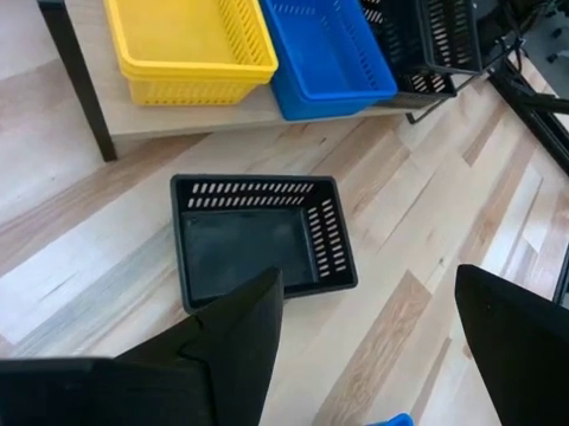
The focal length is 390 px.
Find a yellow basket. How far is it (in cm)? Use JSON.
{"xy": [195, 51], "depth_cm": 33.6}
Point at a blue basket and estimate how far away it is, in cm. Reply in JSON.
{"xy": [332, 78], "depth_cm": 43.2}
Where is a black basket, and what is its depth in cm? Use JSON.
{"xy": [255, 223], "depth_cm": 39.0}
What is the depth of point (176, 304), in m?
0.33
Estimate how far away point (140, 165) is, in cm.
34.9
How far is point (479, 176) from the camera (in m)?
0.61
